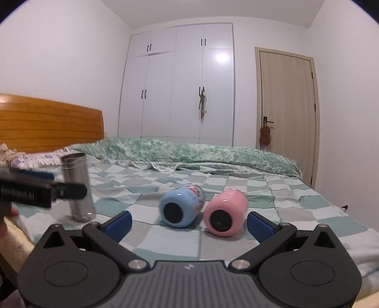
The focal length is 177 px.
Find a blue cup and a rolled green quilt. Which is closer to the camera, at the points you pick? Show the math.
Blue cup: at (181, 205), depth ≈ 33.8 cm
Rolled green quilt: at (189, 151), depth ≈ 115.2 cm
Depths: 33.8 < 115.2
Answer: blue cup
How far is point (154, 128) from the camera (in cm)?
237.3
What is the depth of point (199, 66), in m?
2.121
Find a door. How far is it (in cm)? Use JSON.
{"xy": [286, 114], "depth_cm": 195.2}
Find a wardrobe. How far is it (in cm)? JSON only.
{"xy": [179, 83], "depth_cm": 221.2}
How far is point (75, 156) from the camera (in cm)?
30.3
